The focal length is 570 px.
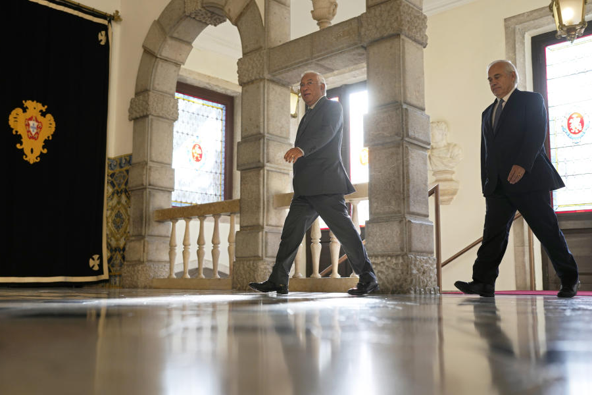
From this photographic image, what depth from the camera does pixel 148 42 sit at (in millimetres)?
7305

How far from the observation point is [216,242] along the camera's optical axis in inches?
234

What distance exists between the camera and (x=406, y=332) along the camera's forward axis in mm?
936

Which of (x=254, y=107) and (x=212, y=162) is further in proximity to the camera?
(x=212, y=162)

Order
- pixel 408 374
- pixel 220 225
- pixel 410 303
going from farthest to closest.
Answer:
1. pixel 220 225
2. pixel 410 303
3. pixel 408 374

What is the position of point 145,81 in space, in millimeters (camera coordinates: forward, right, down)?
(7307, -1930, -1484)

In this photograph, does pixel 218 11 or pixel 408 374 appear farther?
pixel 218 11

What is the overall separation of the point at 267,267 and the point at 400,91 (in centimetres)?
206

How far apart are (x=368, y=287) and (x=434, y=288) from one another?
3.02 ft

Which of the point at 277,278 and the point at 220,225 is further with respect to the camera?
the point at 220,225

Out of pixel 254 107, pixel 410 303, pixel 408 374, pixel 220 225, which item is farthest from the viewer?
pixel 220 225

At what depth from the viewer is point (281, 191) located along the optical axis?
5.56m

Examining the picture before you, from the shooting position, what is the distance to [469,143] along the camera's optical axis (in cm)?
847

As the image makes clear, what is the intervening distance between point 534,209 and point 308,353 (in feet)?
9.90

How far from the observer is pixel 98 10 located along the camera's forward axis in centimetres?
779

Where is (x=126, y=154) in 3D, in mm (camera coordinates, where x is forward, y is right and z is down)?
(7522, -2228, -566)

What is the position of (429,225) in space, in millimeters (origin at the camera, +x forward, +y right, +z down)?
(4366, 1015, 213)

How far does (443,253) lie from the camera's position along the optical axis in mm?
8608

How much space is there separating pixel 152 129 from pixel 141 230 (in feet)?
4.17

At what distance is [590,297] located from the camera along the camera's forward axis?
355 cm

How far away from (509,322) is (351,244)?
2.55 meters

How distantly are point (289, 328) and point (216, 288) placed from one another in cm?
503

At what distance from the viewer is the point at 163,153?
7245 millimetres
